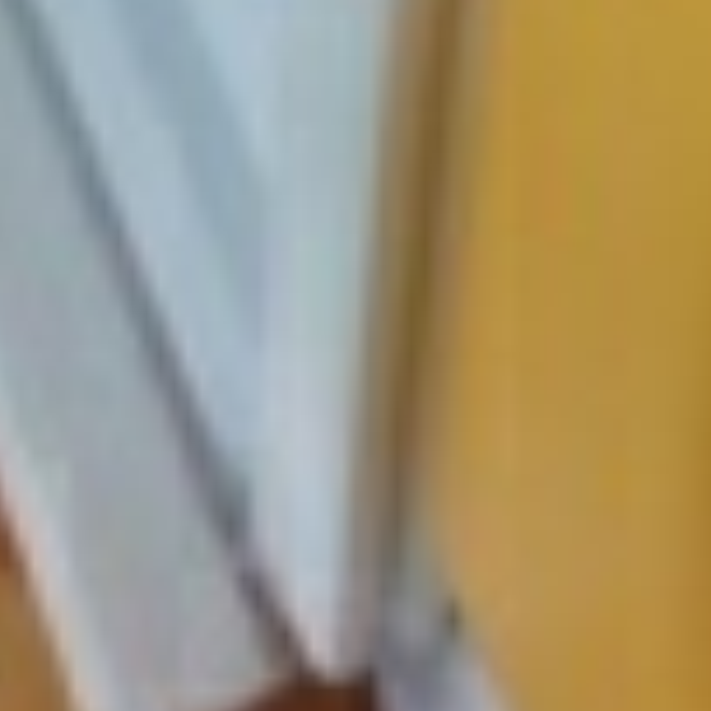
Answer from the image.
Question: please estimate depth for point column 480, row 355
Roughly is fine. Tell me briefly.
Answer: Its depth is about 10 cm.

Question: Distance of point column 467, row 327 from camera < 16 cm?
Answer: yes

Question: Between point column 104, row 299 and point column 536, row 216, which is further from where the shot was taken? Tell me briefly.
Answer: Point column 104, row 299 sits farther back.

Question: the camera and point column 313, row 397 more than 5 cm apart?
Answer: yes

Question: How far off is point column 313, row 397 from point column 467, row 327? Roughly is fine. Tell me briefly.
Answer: Just about 1 cm.

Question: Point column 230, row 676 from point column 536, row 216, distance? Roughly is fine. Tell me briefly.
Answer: Best guess: 4 cm.

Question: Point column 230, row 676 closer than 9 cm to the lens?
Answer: no

